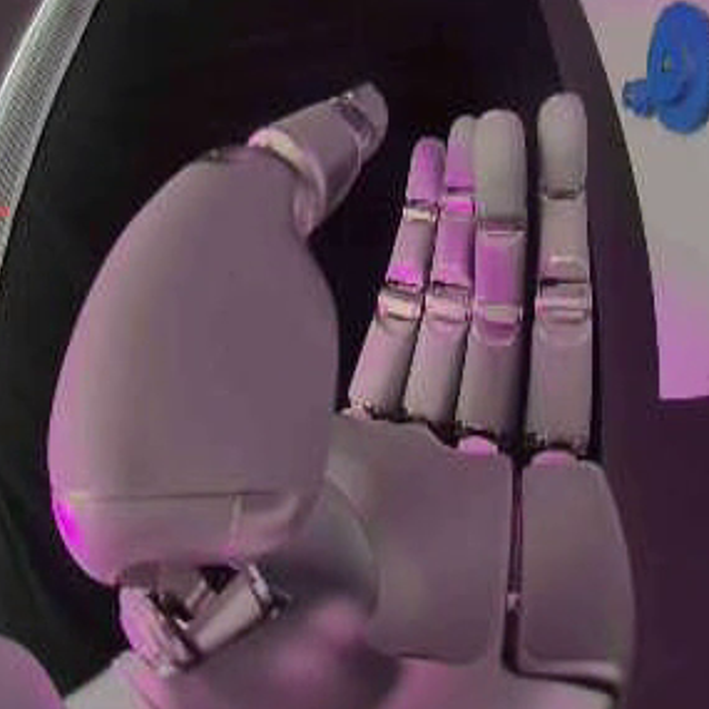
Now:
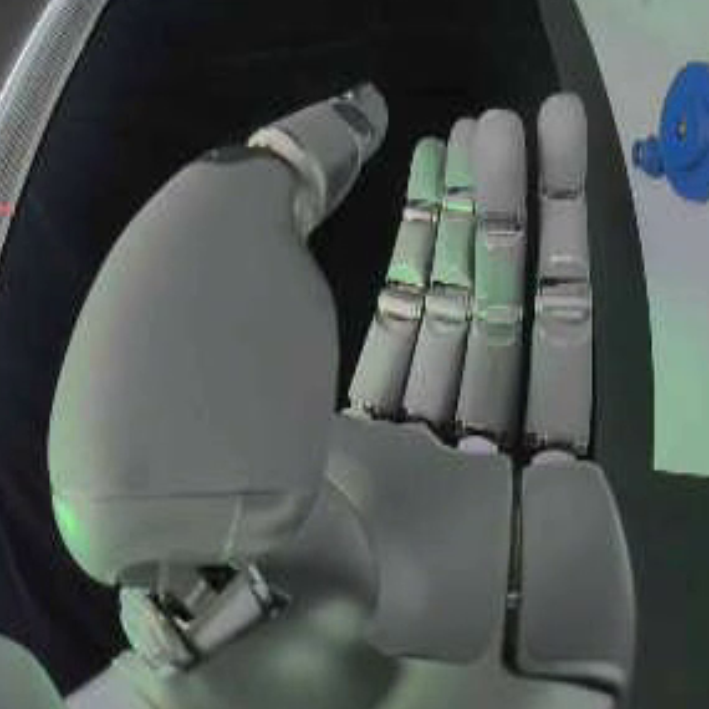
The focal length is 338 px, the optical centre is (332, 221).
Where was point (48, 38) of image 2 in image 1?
[41, 41]
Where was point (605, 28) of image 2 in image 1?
out of view
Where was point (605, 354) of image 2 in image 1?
[608, 301]
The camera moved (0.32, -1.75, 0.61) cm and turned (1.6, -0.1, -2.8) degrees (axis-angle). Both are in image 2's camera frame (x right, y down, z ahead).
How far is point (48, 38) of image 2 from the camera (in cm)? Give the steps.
In image 1: (41, 41)
Lens distortion: too large to triangulate
Depth ≈ 94.0 cm
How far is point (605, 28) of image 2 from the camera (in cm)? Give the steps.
In image 1: out of view, so can't triangulate
Depth ≈ 21.4 cm
